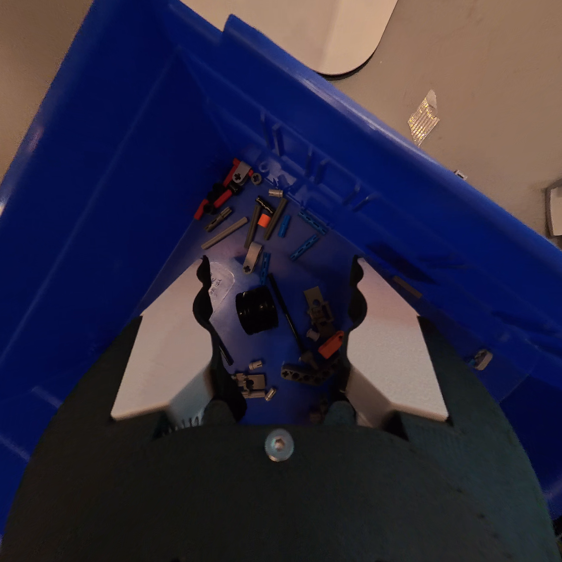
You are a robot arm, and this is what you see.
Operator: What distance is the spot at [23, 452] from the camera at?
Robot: That's 4.7 inches.
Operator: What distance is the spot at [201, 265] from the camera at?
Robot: That's 4.7 inches.
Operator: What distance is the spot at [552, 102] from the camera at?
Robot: That's 5.9 inches.
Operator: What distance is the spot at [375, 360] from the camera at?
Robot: That's 2.8 inches.
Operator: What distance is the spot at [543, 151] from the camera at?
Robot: That's 6.1 inches.
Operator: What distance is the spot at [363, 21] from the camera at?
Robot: That's 5.9 inches.
